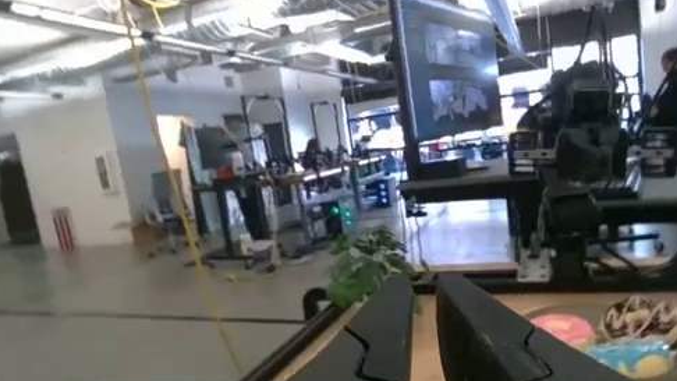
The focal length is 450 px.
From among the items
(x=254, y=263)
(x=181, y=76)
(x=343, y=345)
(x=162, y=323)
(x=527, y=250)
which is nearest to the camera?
(x=343, y=345)

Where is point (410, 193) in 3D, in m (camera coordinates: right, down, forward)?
(0.208, 0.009, 1.288)

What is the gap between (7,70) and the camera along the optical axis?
17.385 ft

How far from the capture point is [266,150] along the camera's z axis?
5074 millimetres

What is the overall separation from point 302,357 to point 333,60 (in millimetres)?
5119

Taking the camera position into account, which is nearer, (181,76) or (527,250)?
(527,250)

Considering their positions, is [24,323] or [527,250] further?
[24,323]

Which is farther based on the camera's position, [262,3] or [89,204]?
[89,204]

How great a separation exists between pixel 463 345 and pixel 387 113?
16.734 feet

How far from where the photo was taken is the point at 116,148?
557.3 centimetres

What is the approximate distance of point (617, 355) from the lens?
0.401m

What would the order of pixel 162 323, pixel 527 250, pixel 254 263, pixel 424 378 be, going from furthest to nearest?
pixel 254 263, pixel 162 323, pixel 527 250, pixel 424 378

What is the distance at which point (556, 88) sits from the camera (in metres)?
0.565

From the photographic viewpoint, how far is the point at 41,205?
18.714 ft

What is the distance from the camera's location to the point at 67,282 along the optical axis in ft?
15.116

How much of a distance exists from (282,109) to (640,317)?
16.258 feet

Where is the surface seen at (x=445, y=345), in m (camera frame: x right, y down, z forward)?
(0.022, 0.032, 0.091)

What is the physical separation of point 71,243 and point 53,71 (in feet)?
6.611

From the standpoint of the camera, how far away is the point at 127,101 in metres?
5.556

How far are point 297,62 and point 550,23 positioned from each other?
283.4cm

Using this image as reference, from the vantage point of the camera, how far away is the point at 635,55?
14.770 feet

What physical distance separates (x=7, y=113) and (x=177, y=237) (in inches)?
95.53

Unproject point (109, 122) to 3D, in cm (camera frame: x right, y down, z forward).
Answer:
(-267.5, -79.6, 554.3)
